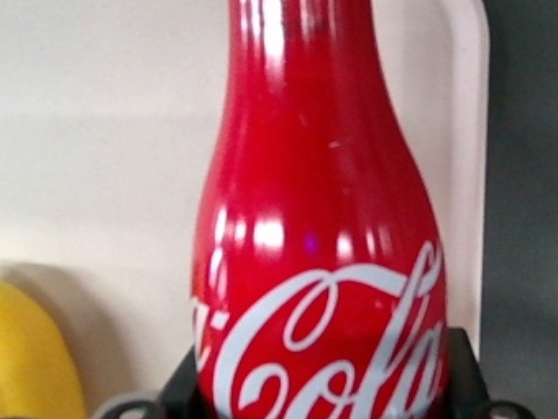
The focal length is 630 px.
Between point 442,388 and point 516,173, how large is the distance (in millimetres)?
81

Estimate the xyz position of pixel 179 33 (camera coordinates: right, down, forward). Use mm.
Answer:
(-30, -54, 195)

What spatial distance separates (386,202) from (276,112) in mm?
25

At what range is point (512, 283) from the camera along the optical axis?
0.186m

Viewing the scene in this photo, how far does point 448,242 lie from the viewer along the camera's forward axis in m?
0.186

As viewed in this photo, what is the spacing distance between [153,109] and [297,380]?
0.374ft

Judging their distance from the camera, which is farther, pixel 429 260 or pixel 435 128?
pixel 435 128

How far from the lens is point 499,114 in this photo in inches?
7.01

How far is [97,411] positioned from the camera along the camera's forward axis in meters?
0.224

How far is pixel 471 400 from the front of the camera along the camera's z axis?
115 mm

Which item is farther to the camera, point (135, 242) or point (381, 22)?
point (135, 242)

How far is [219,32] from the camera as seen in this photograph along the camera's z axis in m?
0.192

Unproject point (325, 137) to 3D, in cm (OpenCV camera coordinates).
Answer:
(0.8, -1.3, 10.9)

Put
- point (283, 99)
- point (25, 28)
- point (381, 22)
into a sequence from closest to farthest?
point (283, 99) < point (381, 22) < point (25, 28)

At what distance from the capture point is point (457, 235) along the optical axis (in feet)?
0.602

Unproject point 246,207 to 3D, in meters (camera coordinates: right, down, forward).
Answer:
(-0.005, 0.000, 0.113)

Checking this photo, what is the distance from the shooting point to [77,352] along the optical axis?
8.72 inches

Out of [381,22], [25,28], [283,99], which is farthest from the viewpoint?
[25,28]

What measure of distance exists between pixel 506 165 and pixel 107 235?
4.98 inches

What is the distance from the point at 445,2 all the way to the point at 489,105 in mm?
33

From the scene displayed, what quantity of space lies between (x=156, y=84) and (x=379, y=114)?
0.105 m

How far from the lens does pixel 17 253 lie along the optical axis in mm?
220

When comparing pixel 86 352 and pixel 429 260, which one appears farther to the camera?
pixel 86 352
